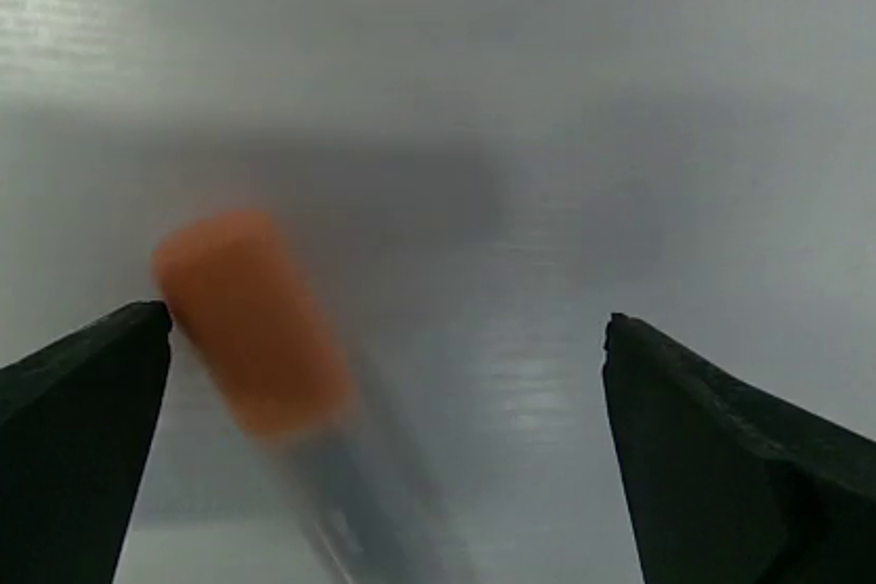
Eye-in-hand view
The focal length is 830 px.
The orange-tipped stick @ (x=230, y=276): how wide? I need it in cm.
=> 2.4 centimetres.
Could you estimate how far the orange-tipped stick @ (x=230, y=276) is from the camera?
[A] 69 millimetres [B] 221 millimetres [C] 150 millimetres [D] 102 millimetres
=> [C] 150 millimetres
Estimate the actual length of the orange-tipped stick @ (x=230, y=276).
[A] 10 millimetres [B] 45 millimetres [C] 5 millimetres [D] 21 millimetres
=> [B] 45 millimetres
